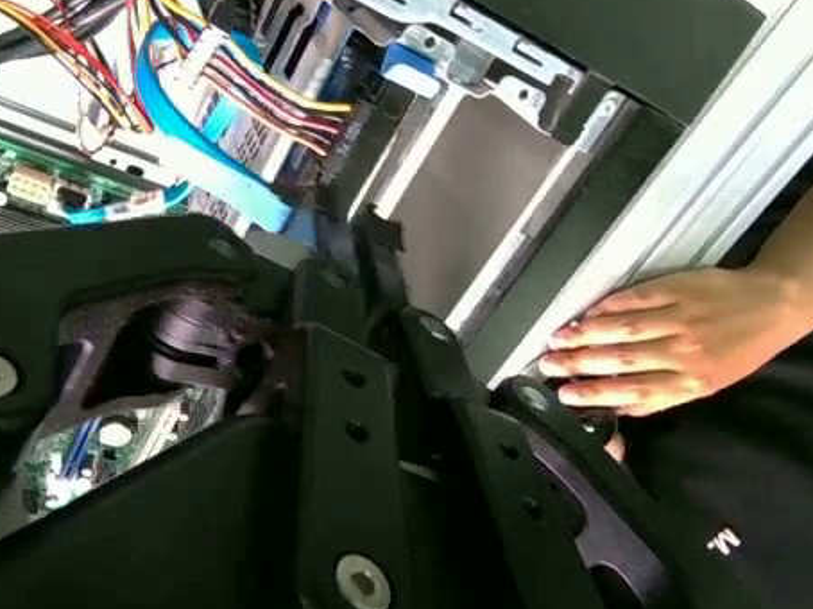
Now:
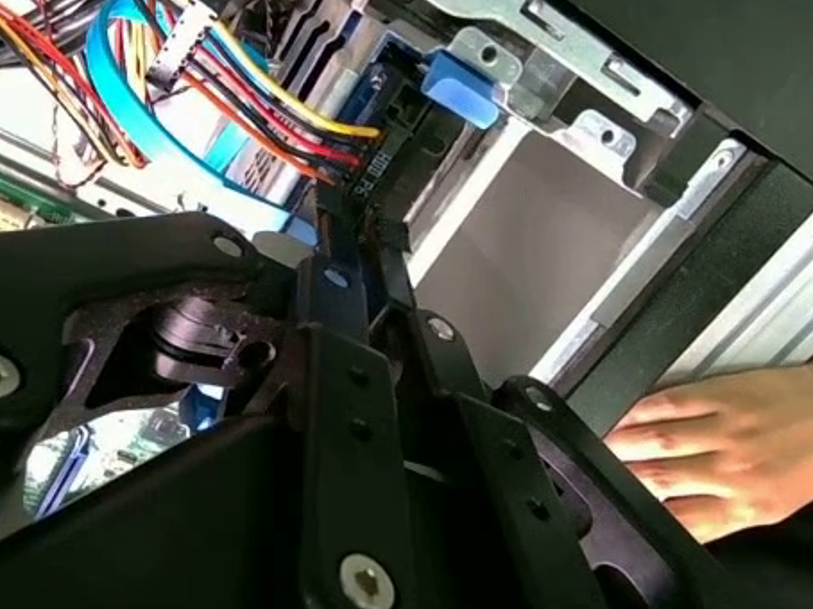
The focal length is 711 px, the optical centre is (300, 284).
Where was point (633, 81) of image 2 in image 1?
[536, 56]
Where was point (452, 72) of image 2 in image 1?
[403, 57]
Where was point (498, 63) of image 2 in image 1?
[437, 48]
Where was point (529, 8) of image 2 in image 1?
[455, 11]
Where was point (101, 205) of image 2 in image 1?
[112, 163]
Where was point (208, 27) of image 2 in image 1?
[222, 43]
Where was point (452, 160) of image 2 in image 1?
[408, 119]
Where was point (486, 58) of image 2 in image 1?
[427, 45]
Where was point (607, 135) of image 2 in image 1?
[523, 93]
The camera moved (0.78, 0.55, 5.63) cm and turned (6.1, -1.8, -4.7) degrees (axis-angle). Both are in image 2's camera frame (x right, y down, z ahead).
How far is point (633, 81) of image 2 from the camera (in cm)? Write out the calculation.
Same point in image 1: (536, 56)
Lens distortion: small
Corrected for the turn = (536, 56) rotated by (-6.1, 1.8, 4.7) degrees = (569, 155)
Parallax in y = 155 - 81 = 74 px
Pixels from centre = 155 - 284 = -129 px
Depth = (focal length * move down - pixels from centre * move ahead) / parallax = (711 * 0.55 - (-129) * 5.63) / 74 = (391.05 - (-726.27)) / 74 = 1117.32 / 74 = 15.1 cm
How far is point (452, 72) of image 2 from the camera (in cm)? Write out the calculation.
Same point in image 1: (403, 57)
Lens distortion: small
Corrected for the turn = (403, 57) rotated by (-6.1, 1.8, 4.7) degrees = (438, 147)
Parallax in y = 147 - 72 = 75 px
Pixels from centre = 147 - 284 = -137 px
Depth = (focal length * move down - pixels from centre * move ahead) / parallax = (711 * 0.55 - (-137) * 5.63) / 75 = (391.05 - (-771.31)) / 75 = 1162.36 / 75 = 15.5 cm
